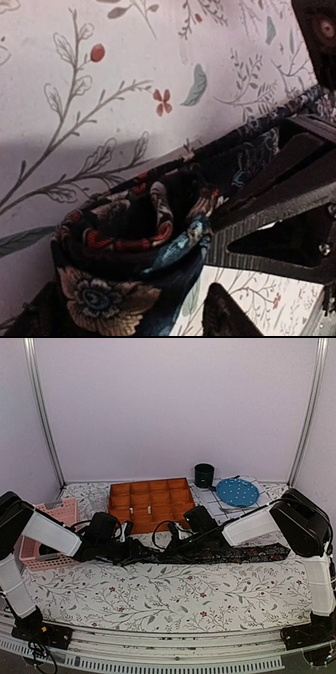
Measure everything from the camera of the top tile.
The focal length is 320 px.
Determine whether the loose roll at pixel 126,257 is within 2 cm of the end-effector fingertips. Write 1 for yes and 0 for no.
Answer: 0
